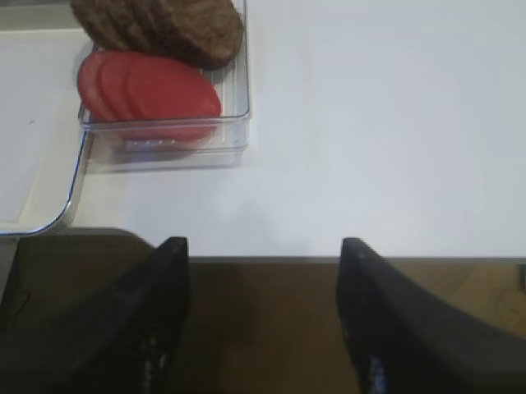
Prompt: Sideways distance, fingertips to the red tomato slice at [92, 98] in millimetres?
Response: It's 133 mm to the left.

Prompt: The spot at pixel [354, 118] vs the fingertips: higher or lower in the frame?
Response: The spot at pixel [354, 118] is higher in the frame.

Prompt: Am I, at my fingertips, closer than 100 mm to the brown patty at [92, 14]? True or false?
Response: False.

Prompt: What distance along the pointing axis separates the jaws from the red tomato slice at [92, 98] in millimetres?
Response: Around 214 mm forward.

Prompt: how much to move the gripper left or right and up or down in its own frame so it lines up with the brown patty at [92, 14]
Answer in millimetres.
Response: Go 140 mm to the left and 76 mm up.

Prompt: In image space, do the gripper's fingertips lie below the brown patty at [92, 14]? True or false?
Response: True.

